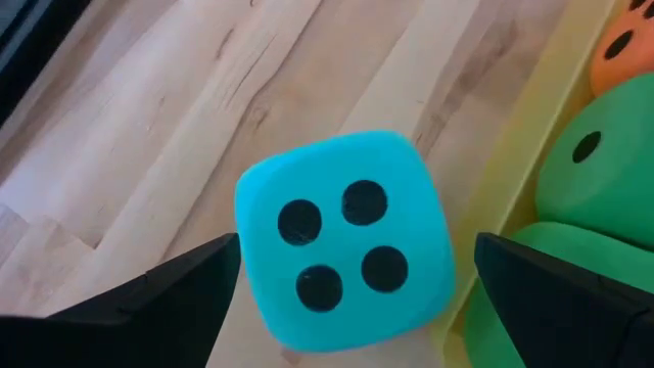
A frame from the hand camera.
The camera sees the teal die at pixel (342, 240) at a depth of 124 mm.
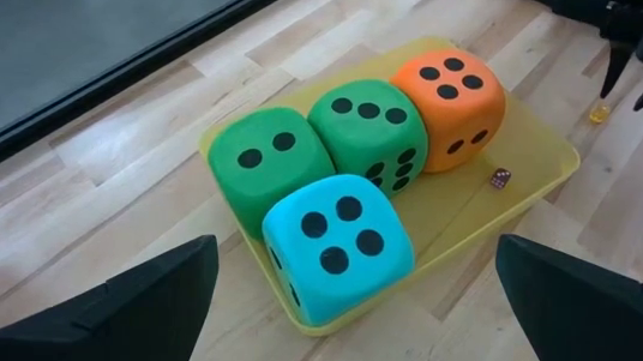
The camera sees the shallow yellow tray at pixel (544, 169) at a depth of 367 mm.
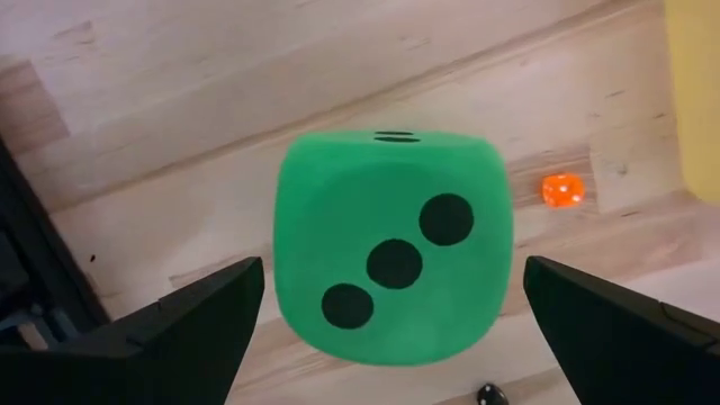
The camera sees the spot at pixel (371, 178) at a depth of 100 mm.
